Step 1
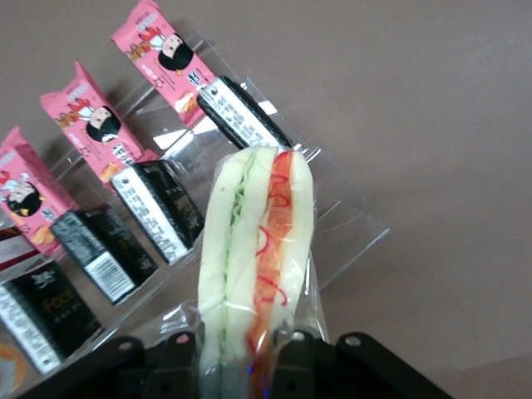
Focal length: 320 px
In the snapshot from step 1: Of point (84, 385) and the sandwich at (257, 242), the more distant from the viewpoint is the sandwich at (257, 242).
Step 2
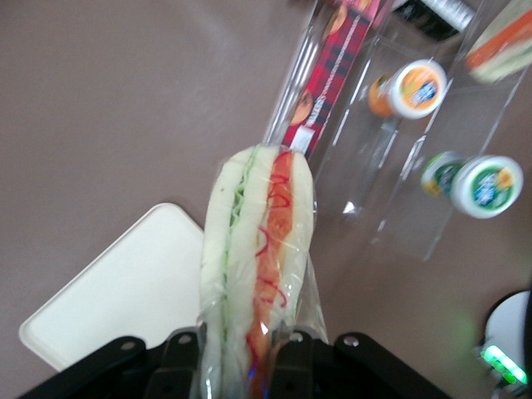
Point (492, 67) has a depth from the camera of thirty-three centimetres.
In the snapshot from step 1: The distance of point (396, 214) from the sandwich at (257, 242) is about twenty-eight centimetres.
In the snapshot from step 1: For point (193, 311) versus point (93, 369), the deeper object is point (193, 311).
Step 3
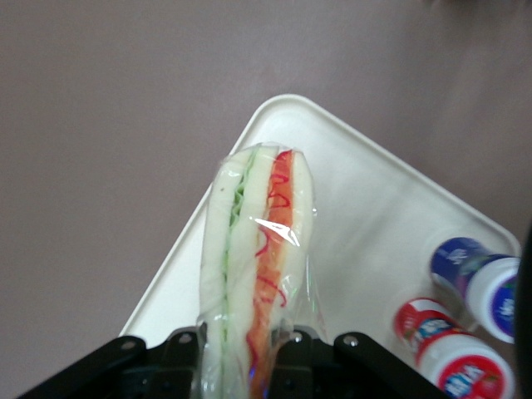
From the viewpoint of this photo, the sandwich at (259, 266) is thirteen centimetres away.
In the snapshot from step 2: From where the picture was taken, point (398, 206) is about fifty-three centimetres away.
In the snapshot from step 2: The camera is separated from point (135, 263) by fifty-four centimetres.
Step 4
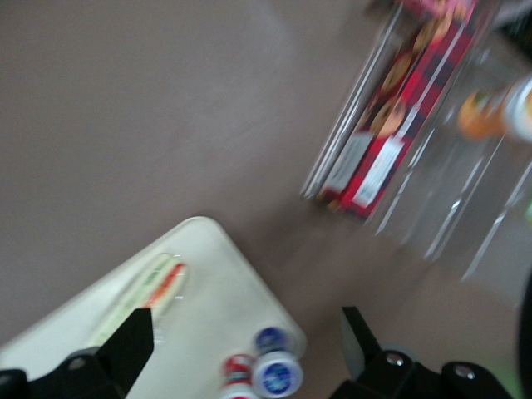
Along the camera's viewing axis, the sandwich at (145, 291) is forty-four centimetres out.
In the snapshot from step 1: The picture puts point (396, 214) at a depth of thirty-six centimetres.
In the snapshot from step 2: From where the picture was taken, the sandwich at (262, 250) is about fourteen centimetres away.
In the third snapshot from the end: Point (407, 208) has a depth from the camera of fifty-three centimetres.
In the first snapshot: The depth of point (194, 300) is thirty-six centimetres.
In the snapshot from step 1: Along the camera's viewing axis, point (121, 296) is twenty-three centimetres out.
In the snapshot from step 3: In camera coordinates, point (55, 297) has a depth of thirty-one centimetres.
